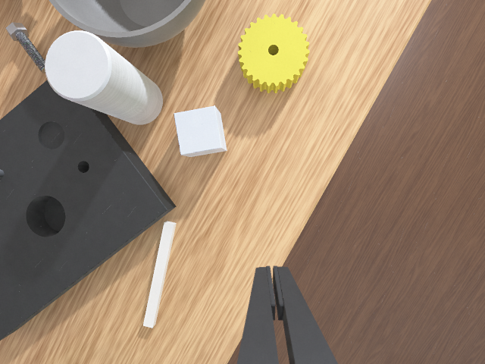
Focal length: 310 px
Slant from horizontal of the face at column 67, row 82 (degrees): 0
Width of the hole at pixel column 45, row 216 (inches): 1.3
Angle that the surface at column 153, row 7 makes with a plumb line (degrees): 90
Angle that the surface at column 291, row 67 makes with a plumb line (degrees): 90
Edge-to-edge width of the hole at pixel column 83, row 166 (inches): 0.4
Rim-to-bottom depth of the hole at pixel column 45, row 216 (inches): 0.8
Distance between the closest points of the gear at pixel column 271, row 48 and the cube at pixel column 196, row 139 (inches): 1.3
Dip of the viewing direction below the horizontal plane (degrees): 85
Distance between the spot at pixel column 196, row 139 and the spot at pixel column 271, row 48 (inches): 3.5
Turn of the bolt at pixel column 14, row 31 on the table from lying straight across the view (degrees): 53
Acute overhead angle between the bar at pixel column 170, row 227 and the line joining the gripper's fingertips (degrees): 77
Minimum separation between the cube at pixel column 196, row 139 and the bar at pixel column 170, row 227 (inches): 2.2
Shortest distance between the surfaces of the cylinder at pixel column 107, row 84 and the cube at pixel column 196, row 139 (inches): 0.8
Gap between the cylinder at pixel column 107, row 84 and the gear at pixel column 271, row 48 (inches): 2.6
